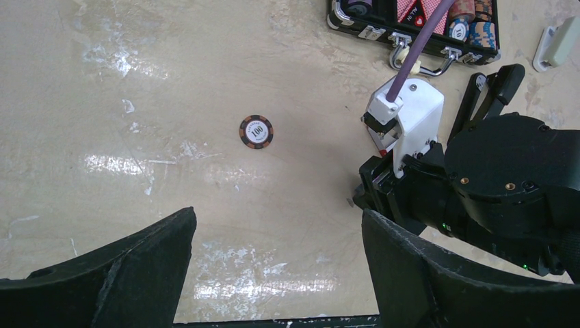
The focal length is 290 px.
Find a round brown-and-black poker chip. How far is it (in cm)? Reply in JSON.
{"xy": [256, 130], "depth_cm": 34.0}
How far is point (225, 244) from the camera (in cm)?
31.8
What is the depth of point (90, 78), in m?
0.28
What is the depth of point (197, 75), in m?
0.32
